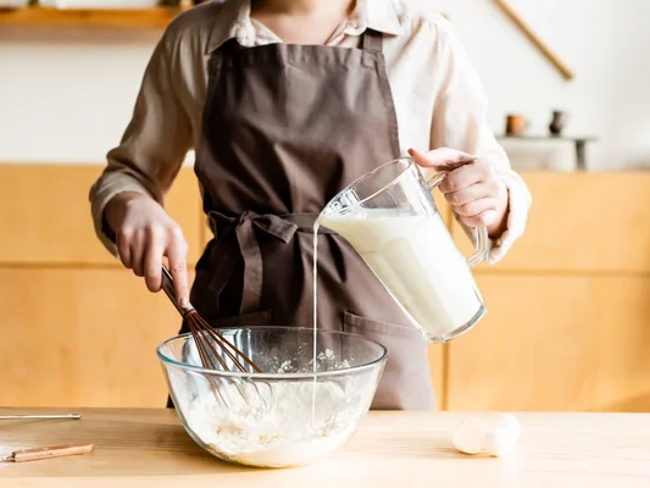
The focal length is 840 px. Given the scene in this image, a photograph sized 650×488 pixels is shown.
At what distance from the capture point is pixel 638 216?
2.41 meters

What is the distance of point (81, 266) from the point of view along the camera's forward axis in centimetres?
243

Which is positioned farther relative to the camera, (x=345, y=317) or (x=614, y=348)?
(x=614, y=348)

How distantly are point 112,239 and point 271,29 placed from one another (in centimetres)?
40

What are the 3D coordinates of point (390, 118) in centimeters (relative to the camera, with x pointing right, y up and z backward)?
(10, 18, -123)

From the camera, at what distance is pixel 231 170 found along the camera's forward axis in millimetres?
1244

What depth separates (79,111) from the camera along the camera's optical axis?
2.76 meters

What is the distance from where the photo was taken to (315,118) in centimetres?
123

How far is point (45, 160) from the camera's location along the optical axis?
2.76 metres

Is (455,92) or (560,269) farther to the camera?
(560,269)

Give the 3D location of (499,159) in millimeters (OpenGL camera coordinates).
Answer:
(260, 127, -1250)

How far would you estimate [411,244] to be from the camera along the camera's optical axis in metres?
0.90

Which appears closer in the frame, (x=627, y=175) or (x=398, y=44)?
(x=398, y=44)

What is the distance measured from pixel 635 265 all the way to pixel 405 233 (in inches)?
67.7

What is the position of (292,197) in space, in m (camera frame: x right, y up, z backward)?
(-0.05, 0.07, -1.22)

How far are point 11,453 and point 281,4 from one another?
2.51 ft

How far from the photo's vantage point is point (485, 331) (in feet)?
7.97

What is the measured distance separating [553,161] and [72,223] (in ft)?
5.09

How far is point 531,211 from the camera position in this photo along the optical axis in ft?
7.85

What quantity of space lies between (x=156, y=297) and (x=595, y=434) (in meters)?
1.68

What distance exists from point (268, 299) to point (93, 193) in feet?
1.07
